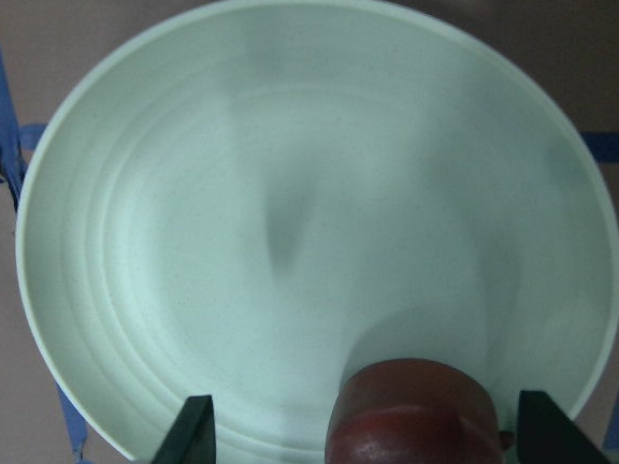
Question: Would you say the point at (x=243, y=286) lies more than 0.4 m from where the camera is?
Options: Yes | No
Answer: No

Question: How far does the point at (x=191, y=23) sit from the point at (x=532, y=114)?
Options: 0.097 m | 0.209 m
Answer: 0.097 m

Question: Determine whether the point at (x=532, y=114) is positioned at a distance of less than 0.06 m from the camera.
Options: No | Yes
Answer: No

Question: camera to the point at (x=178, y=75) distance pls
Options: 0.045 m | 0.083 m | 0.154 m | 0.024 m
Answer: 0.154 m

